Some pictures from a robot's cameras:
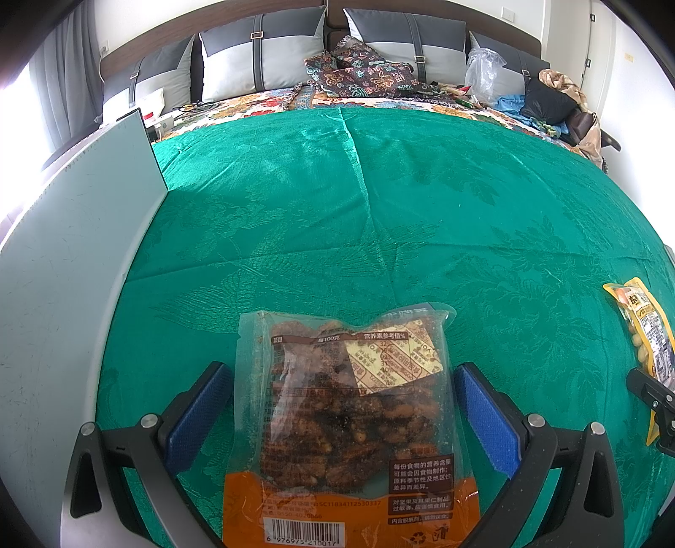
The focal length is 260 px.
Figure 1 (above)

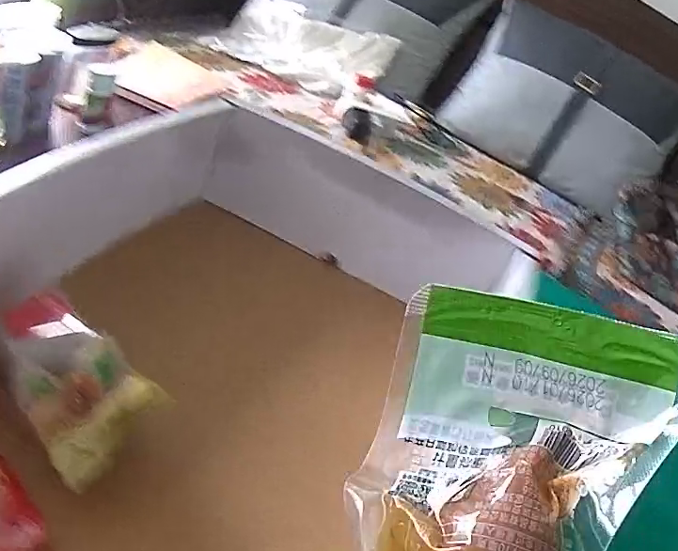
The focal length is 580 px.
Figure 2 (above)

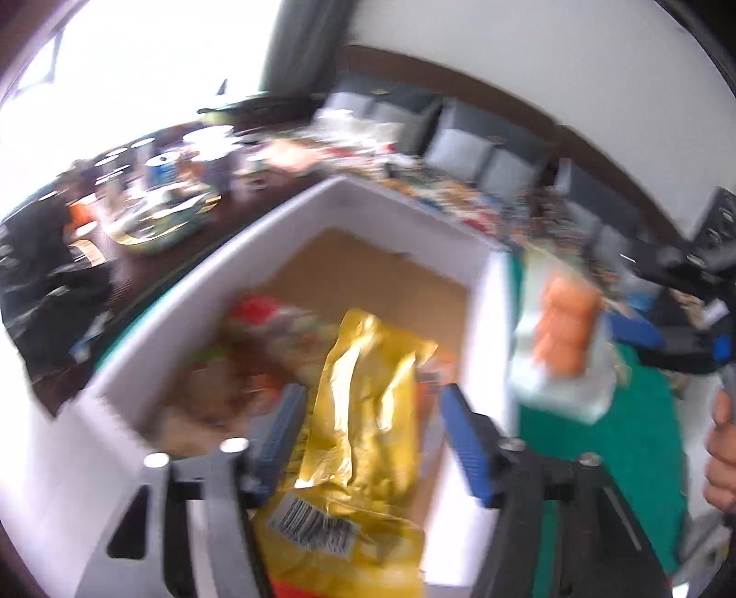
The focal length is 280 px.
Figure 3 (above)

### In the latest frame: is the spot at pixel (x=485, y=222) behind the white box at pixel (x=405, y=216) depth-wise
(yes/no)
Yes.

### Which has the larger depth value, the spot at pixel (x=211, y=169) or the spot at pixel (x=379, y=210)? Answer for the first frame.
The spot at pixel (x=211, y=169).

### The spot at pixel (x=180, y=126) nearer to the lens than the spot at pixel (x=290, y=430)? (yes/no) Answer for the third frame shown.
No.

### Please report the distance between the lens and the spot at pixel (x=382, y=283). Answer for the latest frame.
447 mm.

